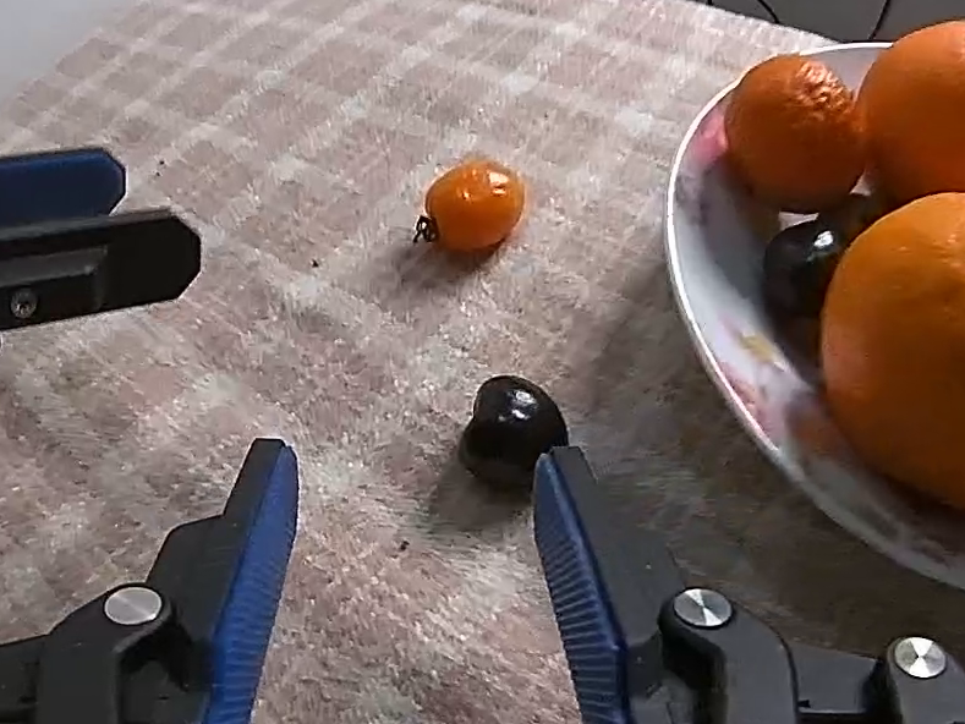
If a grasp were aimed at the exact centre of this view, on which side of the gripper would the white oval dish at pixel [696, 234] be, right or left? right
Of the left or right border of the picture, which does the white oval dish at pixel [696, 234] sit nearer to? right
